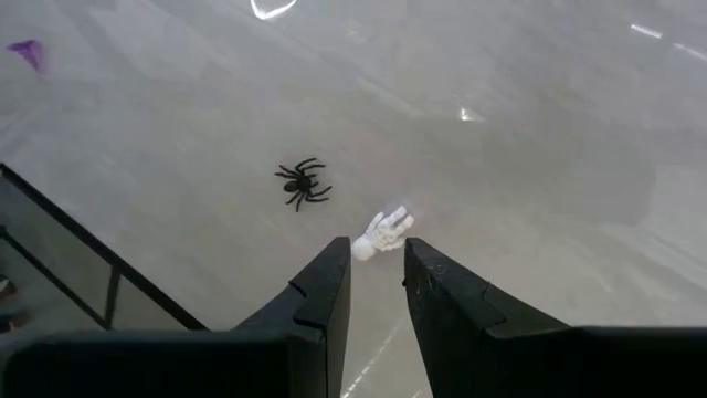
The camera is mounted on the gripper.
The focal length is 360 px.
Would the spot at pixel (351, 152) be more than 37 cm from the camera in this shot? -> No
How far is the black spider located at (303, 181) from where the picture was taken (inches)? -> I'd estimate 7.6 in.
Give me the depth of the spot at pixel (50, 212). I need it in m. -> Approximately 0.312 m.
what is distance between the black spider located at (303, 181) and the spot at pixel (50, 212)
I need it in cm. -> It's about 26.7 cm.
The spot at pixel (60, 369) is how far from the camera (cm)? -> It's about 3.4 cm away.
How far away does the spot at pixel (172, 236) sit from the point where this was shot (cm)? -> It's about 25.1 cm away.
